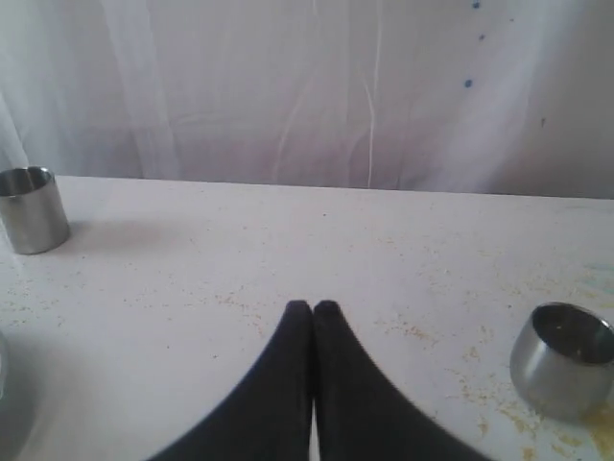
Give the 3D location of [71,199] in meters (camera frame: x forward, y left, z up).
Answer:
(0.651, 0.320, 0.014)

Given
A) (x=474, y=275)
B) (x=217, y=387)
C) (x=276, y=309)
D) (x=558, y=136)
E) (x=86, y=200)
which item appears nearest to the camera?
(x=217, y=387)

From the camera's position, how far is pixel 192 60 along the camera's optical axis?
2.317ft

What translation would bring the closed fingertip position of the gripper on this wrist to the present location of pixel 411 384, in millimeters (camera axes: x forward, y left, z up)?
(299, -91, -122)

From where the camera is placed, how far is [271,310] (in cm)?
48.5

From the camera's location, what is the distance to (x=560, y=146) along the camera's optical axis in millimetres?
736

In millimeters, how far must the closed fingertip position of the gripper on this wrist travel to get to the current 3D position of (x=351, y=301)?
394

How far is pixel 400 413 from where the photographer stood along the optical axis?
0.07 meters

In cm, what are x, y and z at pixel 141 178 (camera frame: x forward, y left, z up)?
(81.6, 28.3, 5.4)

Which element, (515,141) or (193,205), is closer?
(193,205)

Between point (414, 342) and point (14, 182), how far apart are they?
0.49 meters

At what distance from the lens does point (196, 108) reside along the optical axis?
29.30 inches

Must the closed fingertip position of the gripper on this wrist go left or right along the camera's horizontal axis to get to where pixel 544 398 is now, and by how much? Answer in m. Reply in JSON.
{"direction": "right", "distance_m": 0.188}

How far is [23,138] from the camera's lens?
791 mm

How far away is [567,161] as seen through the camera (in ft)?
2.45

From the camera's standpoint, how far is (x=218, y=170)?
799 millimetres

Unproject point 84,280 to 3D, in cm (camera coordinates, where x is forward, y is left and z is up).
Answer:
(50.8, 23.6, -7.6)

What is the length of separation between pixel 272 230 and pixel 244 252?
2.32 inches

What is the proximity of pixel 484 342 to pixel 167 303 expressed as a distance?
320 mm

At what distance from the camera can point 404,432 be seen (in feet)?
0.21

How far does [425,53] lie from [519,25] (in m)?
0.13

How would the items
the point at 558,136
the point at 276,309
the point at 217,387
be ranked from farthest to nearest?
1. the point at 558,136
2. the point at 276,309
3. the point at 217,387

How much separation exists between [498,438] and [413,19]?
52.6cm

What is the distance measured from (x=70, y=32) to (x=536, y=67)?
0.68 m

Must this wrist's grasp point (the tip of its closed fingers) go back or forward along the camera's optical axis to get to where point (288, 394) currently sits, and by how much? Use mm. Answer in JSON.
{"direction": "back", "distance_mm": 44}

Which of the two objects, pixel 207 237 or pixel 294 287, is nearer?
pixel 294 287
